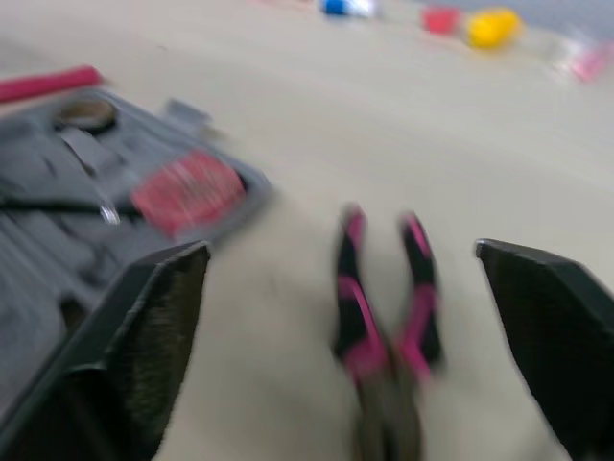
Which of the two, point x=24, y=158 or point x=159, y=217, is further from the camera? Point x=24, y=158.
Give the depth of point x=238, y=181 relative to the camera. Approximately 23.2 cm.
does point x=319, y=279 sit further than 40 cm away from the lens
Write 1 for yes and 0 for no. 0
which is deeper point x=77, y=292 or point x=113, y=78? Point x=113, y=78.
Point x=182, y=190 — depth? Approximately 22.5 cm.
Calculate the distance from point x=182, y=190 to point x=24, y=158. Approximately 11.6 cm.
